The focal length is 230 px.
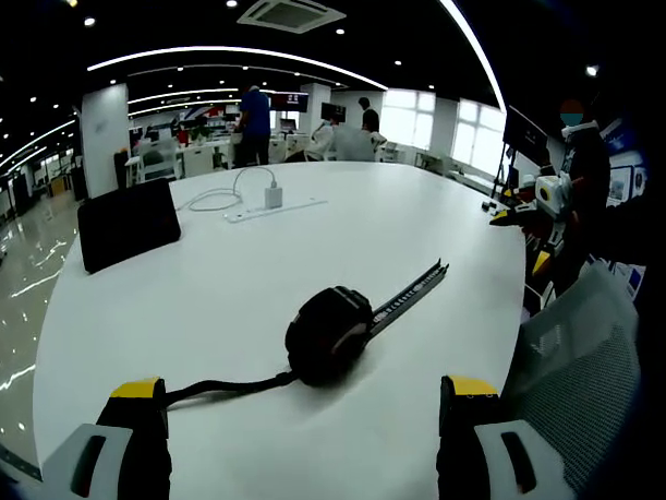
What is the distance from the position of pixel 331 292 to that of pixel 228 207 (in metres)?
0.479

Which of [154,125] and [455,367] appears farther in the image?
[154,125]

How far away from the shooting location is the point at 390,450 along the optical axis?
143mm

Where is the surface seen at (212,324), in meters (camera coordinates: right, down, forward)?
(-0.144, 0.088, 0.240)

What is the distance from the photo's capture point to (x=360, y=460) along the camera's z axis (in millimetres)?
134

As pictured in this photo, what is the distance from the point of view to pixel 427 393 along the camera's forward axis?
19.7 cm

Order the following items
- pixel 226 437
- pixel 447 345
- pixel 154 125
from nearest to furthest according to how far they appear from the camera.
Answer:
pixel 226 437 → pixel 447 345 → pixel 154 125

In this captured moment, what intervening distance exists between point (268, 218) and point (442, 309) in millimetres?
407

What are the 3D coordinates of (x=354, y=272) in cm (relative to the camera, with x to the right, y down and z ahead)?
(3.5, 3.6, 37.1)

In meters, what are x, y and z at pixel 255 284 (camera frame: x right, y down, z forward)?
(-0.111, 0.049, 0.316)

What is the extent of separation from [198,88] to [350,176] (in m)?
6.193

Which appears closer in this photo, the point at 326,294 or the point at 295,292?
the point at 326,294

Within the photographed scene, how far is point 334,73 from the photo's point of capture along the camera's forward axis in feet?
16.018

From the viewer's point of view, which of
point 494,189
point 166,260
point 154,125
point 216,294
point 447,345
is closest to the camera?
point 447,345

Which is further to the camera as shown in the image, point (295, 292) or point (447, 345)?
point (295, 292)

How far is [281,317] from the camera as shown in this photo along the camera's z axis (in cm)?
27.0

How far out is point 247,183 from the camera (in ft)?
2.524

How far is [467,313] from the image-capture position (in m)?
0.313

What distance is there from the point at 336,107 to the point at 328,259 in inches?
184.70

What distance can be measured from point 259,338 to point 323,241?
248 mm

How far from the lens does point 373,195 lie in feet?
2.584

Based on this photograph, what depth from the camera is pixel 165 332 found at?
8.37 inches

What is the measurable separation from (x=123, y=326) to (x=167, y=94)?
681.3 cm
